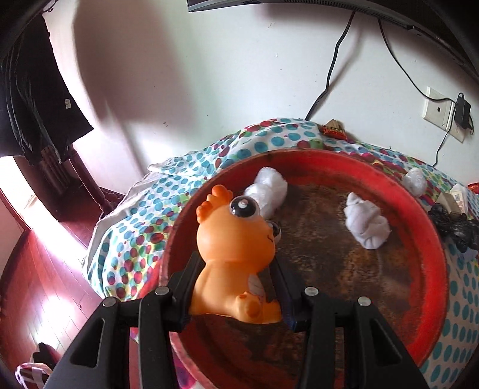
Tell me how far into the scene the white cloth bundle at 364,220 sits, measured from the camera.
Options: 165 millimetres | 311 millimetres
165 millimetres
